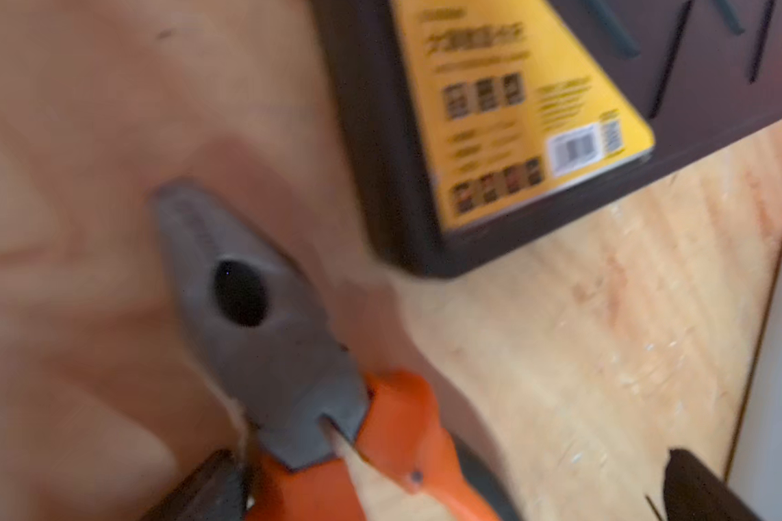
How far am I from the pliers @ (285, 354), measured at the fingertips? [centimetres] -> 4 centimetres
gripper to the black case @ (533, 50): go left or go right? -> Right
The black case @ (533, 50) — how far ahead of the fingertips along the approach axis? [centimetres] -> 5 centimetres
